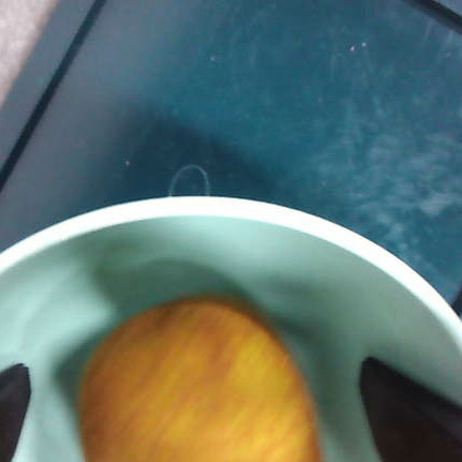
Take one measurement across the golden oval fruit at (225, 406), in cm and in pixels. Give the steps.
Real size: about 5.8 cm
Opposite edges: (78, 406), (313, 406)
Size in the image = 313 - 78 = 235 px
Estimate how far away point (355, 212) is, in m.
0.155
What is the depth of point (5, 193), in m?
0.159
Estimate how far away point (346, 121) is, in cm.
15.5
